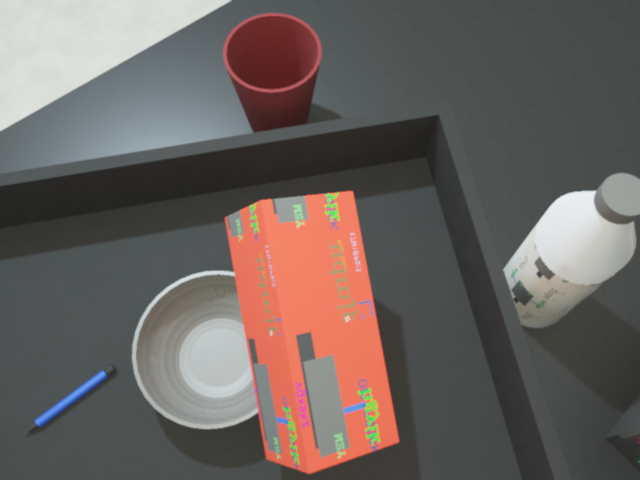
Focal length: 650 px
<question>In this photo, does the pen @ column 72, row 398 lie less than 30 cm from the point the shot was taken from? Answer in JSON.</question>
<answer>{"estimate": false}</answer>
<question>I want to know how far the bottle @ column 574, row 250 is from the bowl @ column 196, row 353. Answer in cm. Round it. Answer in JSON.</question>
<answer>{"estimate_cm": 31}</answer>
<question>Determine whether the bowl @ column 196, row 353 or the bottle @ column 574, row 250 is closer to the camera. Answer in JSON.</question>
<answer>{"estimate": "bottle"}</answer>
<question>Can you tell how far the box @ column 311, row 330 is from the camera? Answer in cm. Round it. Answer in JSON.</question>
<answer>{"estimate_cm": 45}</answer>
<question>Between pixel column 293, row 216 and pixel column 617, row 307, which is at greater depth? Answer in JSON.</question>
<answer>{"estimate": "pixel column 617, row 307"}</answer>
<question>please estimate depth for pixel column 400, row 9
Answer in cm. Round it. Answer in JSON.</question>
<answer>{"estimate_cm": 71}</answer>
